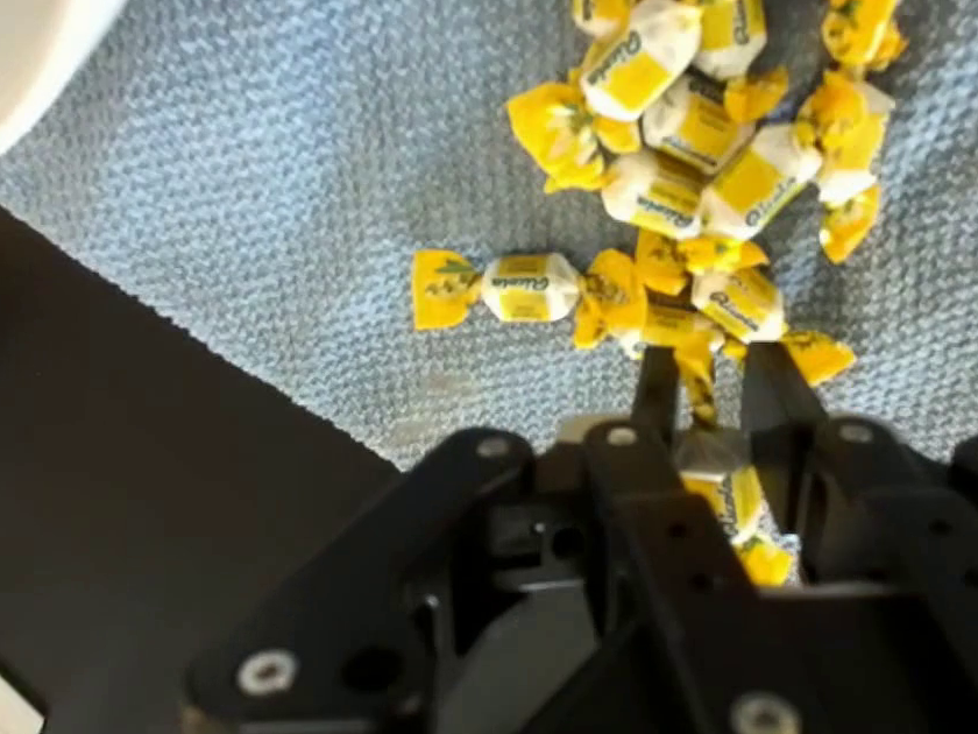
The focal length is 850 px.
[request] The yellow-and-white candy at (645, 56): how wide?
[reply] About 14mm.
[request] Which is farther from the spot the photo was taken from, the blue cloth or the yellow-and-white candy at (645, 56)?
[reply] The blue cloth is the more distant one.
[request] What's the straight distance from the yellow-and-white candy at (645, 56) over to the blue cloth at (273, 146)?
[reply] 99mm
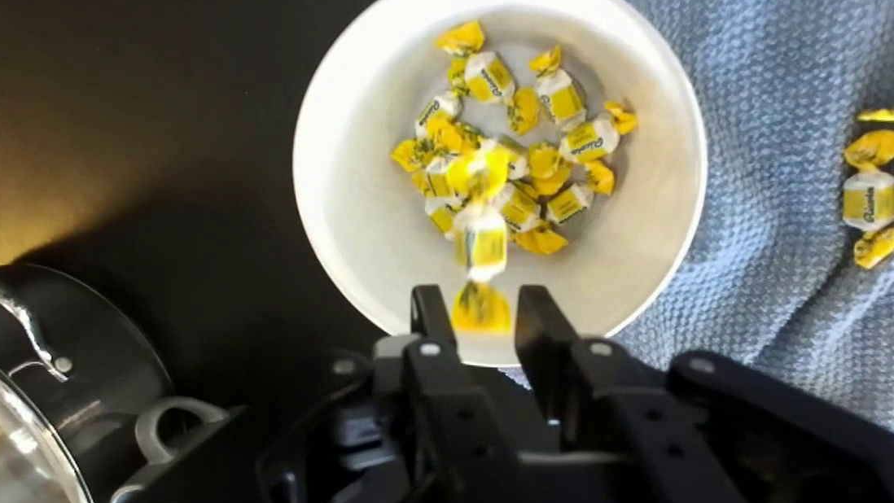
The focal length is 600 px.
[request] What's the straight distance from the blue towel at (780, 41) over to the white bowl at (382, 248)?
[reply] 186mm
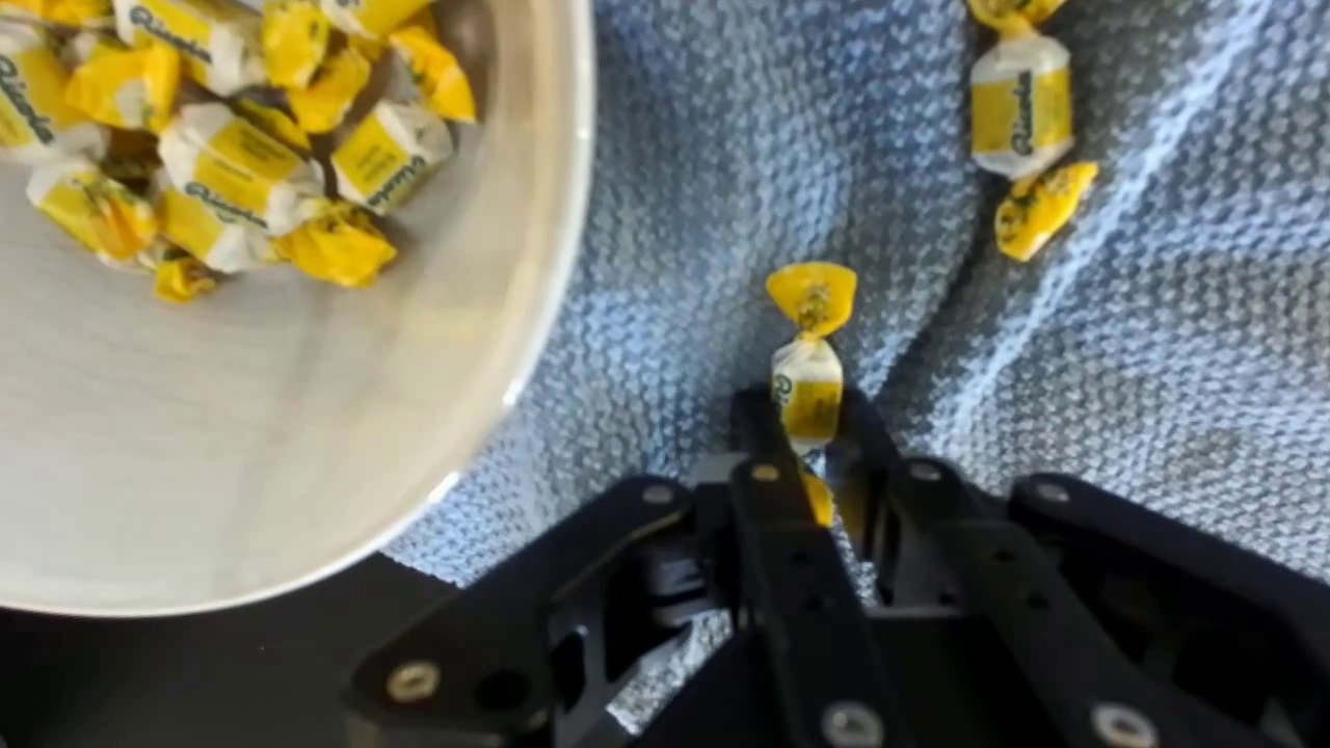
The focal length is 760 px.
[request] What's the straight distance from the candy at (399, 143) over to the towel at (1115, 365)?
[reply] 157mm
